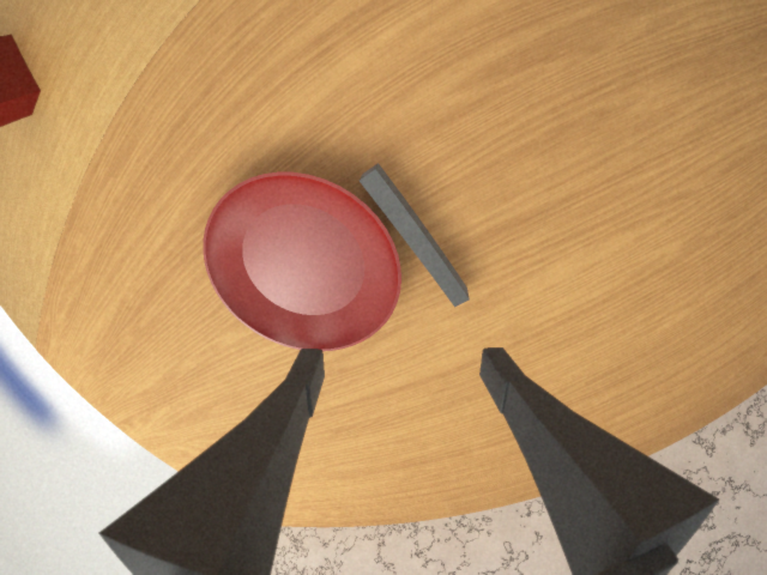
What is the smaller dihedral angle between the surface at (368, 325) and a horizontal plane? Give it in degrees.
about 36 deg

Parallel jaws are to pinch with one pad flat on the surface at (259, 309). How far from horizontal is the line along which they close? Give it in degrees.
about 62 deg

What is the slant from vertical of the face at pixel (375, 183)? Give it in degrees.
about 89 deg

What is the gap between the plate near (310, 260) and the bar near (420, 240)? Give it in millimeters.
about 5 millimeters

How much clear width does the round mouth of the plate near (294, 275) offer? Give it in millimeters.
about 158 millimeters

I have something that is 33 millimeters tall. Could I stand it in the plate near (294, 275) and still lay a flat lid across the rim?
no

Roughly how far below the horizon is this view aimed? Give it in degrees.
about 55 deg

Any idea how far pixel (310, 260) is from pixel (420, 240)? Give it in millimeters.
about 89 millimeters

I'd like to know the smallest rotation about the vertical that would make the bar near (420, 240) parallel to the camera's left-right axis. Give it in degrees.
about 54 deg

